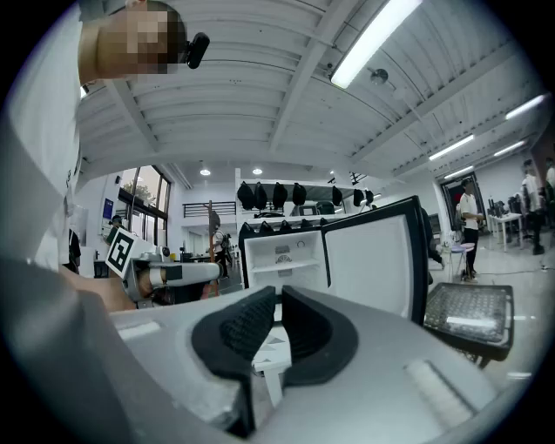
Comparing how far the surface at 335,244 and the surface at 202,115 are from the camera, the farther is the surface at 202,115.
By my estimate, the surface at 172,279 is 0.15 m from the camera.
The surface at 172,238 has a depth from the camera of 5.05 m.
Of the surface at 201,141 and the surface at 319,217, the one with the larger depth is the surface at 201,141.
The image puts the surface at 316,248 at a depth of 0.71 m.
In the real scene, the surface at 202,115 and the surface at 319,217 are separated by 2.03 m, point to point.
